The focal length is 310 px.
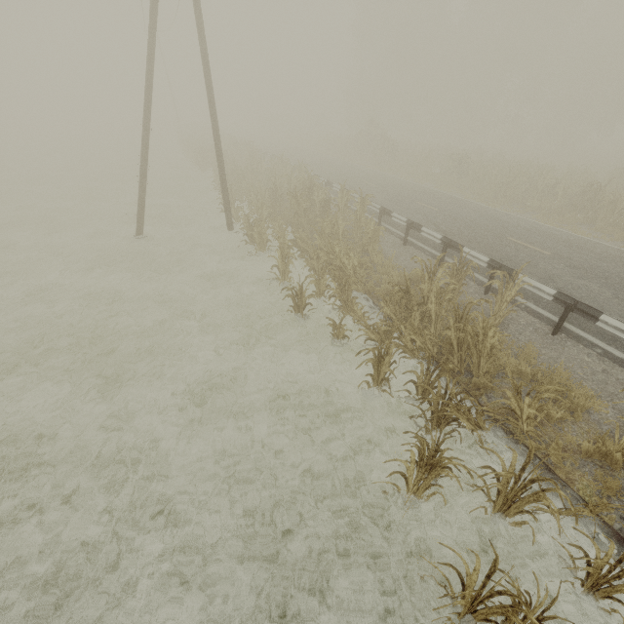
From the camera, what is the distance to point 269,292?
35.0 feet

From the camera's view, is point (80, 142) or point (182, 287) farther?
point (80, 142)

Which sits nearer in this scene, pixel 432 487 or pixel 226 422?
pixel 432 487

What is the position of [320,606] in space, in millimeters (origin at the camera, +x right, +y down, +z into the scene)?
(106, 3759, 3977)

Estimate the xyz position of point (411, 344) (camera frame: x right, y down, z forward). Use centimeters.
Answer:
(221, 72, 689)

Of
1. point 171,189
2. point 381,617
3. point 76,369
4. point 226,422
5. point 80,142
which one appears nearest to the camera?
point 381,617

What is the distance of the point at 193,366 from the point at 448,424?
5.70 m

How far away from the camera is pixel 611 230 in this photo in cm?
1405

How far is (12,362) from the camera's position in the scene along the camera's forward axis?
7539 mm

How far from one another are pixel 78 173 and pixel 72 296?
24.0 meters

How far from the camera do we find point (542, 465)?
5.04 meters

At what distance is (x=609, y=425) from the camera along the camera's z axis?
5430 mm

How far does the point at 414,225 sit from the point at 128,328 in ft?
33.6

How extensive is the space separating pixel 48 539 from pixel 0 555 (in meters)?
0.56

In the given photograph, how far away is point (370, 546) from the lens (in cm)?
454

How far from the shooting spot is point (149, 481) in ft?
17.2

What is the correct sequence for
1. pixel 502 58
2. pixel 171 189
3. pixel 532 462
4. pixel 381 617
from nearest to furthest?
pixel 381 617
pixel 532 462
pixel 171 189
pixel 502 58

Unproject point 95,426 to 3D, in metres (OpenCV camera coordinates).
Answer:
(-4.25, 2.24, 6.11)

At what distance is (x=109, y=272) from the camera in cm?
1141

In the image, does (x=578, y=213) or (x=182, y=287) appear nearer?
(x=182, y=287)
